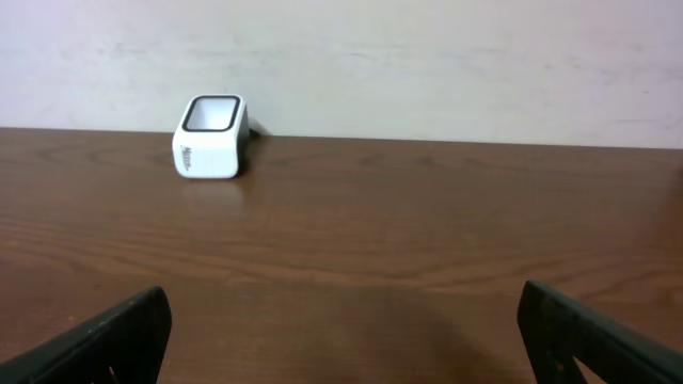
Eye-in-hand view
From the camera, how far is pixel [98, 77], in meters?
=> 0.586 meters
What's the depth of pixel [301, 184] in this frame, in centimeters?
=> 47.4 centimeters
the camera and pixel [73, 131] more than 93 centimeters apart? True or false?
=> False
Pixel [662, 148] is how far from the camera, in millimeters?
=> 582 millimeters
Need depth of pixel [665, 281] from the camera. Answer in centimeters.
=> 32.5 centimeters
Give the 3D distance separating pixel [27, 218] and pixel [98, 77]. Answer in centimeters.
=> 29.2 centimeters
